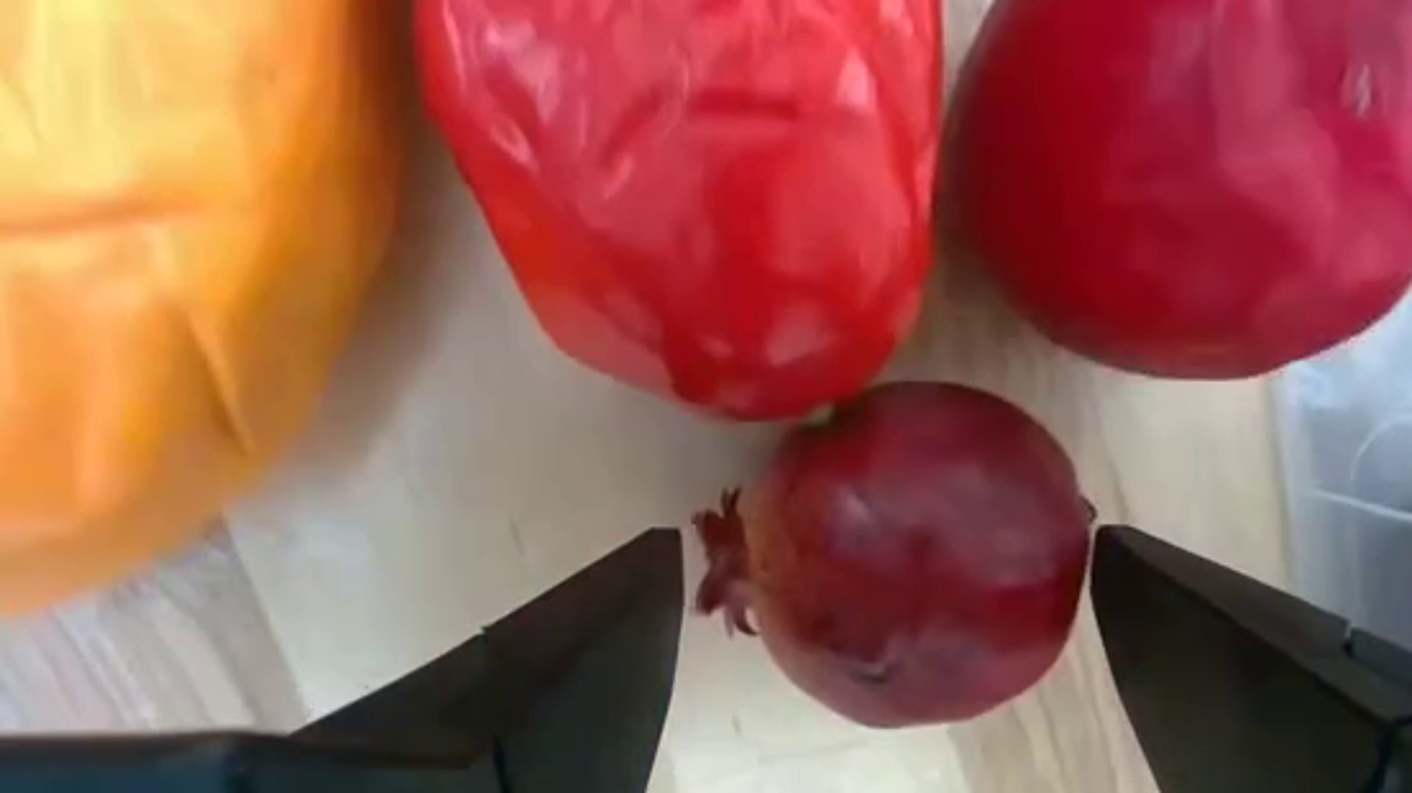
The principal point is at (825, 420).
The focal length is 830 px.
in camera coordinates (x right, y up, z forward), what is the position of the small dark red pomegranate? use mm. 9, -16, 104
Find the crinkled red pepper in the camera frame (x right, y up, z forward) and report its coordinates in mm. -14, 26, 84
